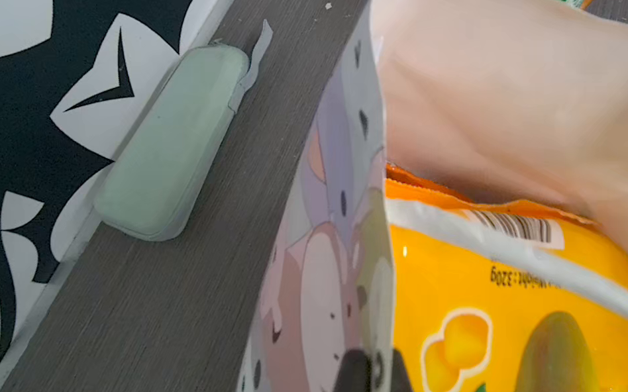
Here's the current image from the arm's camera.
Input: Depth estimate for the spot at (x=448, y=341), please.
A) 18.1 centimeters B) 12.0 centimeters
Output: A) 18.1 centimeters
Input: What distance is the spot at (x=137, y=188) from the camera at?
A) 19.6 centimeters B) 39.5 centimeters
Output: B) 39.5 centimeters
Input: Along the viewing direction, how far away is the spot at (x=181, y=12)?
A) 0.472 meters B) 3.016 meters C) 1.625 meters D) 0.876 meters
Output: A) 0.472 meters
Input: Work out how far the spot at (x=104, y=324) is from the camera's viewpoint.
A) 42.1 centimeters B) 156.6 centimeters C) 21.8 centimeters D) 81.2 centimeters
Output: A) 42.1 centimeters
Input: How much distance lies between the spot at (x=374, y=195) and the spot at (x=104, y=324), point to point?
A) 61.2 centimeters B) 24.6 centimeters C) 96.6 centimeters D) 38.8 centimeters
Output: D) 38.8 centimeters
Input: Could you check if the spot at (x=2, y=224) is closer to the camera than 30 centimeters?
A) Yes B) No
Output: B) No
